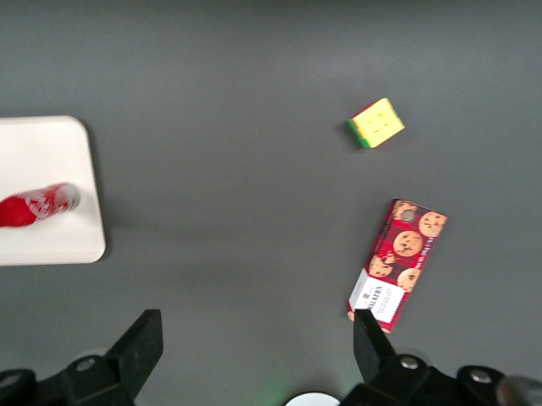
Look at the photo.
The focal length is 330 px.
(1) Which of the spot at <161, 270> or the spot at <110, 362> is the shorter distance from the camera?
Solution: The spot at <110, 362>
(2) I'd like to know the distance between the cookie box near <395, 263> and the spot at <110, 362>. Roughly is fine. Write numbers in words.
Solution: Five hundred forty millimetres
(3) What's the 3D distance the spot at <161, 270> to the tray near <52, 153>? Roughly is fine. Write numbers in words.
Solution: Two hundred eighty-seven millimetres
